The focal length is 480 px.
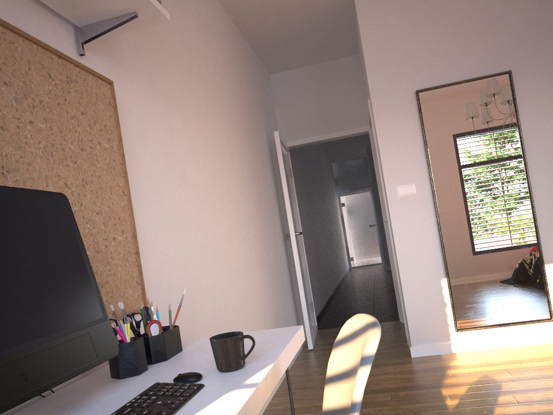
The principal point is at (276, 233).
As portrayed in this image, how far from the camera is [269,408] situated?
9.99ft

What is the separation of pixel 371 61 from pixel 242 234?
5.67 feet

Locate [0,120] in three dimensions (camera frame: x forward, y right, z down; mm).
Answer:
(1153, -664, -272)

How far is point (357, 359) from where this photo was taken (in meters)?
0.86

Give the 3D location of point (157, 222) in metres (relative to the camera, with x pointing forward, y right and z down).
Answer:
(2.01, -0.50, -0.05)

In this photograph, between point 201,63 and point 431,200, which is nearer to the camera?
point 201,63

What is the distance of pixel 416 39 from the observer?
12.0ft

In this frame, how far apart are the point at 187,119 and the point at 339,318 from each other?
153 inches

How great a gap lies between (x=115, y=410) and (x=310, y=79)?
192 inches

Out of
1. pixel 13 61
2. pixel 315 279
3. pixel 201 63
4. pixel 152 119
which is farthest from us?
pixel 315 279

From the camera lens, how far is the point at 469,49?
3583 mm

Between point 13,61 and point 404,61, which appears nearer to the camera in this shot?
point 13,61

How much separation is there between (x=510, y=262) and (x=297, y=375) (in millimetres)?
1801

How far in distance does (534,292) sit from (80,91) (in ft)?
10.9

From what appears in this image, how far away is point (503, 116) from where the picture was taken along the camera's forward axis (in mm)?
3529

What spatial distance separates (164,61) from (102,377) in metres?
1.66

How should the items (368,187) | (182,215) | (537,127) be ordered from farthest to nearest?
(368,187) → (537,127) → (182,215)

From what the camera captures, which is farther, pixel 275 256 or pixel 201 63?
pixel 275 256

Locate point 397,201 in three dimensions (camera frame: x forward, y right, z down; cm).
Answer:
(371, 94, -25)

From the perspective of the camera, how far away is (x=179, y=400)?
94 cm

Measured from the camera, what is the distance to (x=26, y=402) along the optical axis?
1.15 meters

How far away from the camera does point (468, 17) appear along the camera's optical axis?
358 centimetres

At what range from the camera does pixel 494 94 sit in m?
3.54
